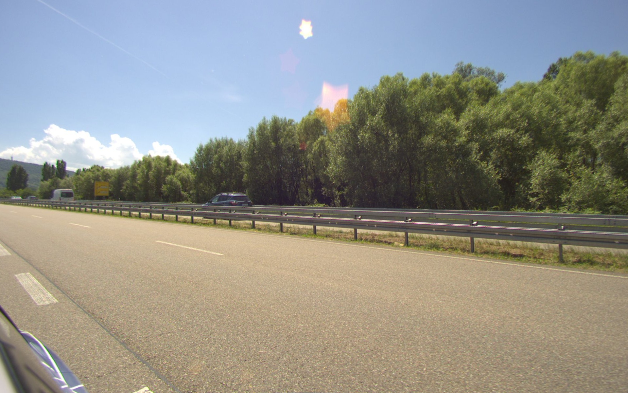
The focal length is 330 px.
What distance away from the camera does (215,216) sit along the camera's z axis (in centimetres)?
1753

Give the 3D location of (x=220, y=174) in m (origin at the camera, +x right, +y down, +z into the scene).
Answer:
(-13.31, -3.05, 48.82)

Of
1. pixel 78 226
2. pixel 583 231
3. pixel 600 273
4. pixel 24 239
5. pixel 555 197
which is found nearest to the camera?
pixel 600 273

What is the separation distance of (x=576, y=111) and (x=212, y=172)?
4614 cm

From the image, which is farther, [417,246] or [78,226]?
[78,226]

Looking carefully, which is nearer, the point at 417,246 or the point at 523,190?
the point at 417,246

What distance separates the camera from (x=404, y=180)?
107ft

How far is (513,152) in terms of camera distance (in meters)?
26.3

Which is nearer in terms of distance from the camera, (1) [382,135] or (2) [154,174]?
(1) [382,135]

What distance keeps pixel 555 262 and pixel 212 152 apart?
5035 centimetres

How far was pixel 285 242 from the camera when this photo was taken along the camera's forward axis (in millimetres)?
11049

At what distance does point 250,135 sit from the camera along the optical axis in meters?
44.0

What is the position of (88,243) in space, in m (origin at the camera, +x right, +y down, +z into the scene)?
(-7.29, 1.54, 10.76)

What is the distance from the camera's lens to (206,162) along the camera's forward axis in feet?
175

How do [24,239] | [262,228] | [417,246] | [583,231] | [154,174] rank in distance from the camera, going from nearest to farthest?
[583,231], [417,246], [24,239], [262,228], [154,174]

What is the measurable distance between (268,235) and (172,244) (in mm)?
3696

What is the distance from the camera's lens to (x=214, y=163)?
5106 cm

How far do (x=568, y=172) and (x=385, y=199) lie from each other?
1471 cm

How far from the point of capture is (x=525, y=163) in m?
26.0

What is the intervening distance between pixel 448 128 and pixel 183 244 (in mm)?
24801

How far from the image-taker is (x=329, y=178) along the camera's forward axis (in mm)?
36605

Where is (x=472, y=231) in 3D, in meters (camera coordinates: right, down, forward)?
(4.49, 0.95, 8.97)

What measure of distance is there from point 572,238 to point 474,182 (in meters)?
20.0
